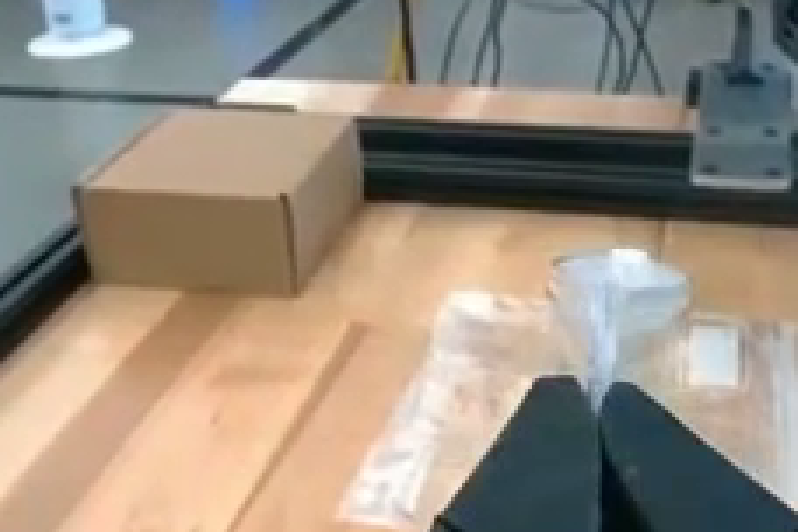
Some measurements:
Operator: Could you tell me the width of the cardboard box near (215, 204)? Reply in plain English.
Robot: The cardboard box near (215, 204) is approximately 0.136 m in width.
